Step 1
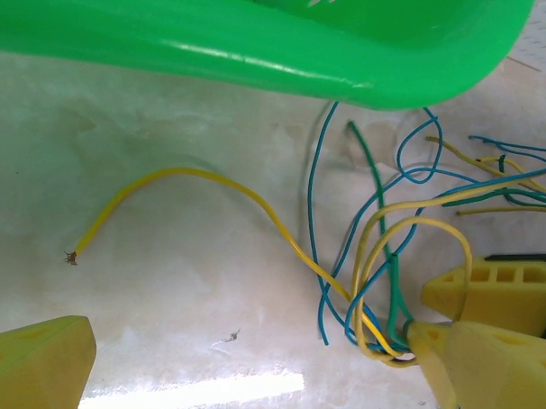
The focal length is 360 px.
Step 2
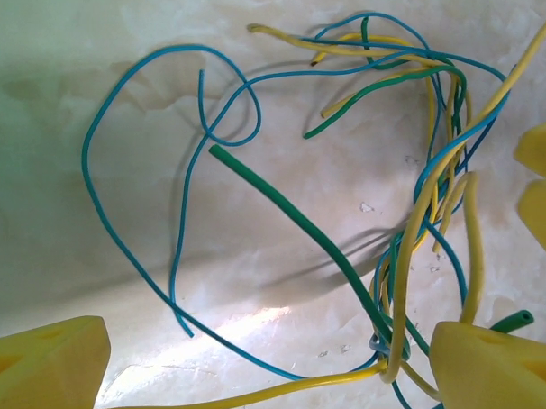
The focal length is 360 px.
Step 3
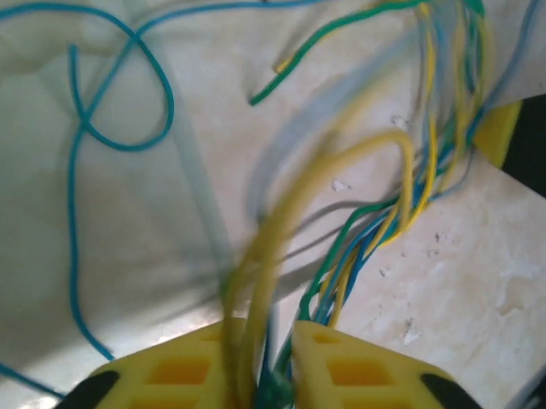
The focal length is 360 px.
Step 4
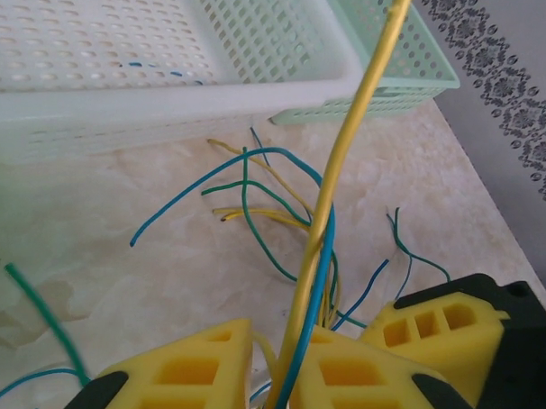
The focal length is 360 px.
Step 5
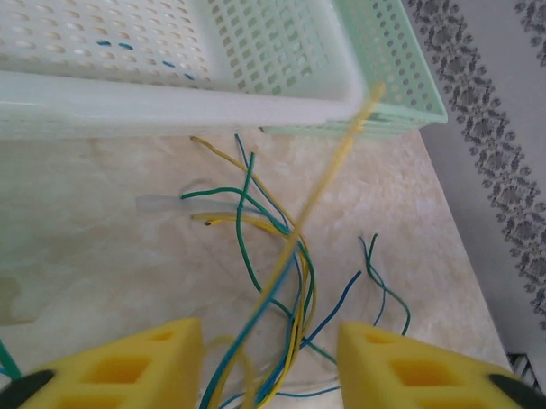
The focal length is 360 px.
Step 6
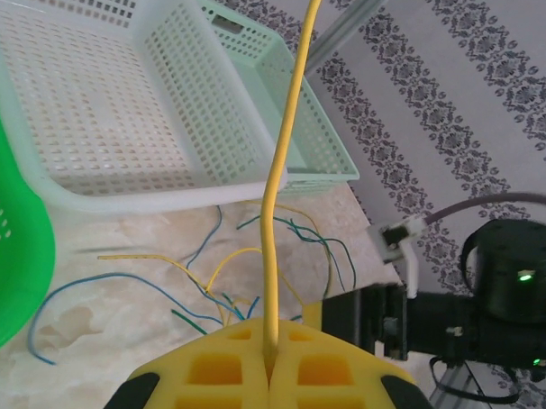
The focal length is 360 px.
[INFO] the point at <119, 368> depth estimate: 281 mm
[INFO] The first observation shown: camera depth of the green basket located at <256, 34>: 59 mm
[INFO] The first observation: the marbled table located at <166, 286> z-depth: 145 mm
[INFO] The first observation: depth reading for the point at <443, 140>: 231 mm
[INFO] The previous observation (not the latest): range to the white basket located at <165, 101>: 133 mm
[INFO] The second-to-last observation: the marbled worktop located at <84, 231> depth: 200 mm
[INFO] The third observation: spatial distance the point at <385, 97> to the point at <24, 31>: 151 mm
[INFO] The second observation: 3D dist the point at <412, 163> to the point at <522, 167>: 153 mm
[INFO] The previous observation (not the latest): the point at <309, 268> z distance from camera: 310 mm
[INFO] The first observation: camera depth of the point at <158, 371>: 142 mm
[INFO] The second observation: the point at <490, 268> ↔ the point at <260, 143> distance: 226 mm
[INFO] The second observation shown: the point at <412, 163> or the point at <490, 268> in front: the point at <412, 163>
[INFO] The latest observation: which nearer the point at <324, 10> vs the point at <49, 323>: the point at <49, 323>
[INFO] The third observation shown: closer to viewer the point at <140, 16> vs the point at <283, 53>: the point at <140, 16>
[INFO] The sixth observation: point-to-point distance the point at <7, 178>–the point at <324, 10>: 738 mm
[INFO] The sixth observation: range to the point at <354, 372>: 66 mm
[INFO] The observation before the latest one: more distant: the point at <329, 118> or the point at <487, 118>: the point at <487, 118>
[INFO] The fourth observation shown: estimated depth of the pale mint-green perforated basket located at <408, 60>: 466 mm
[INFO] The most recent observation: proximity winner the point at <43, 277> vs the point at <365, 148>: the point at <43, 277>
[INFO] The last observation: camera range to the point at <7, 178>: 205 mm
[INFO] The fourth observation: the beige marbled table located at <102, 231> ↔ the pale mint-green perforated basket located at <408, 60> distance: 430 mm
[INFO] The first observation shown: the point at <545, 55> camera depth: 255 mm
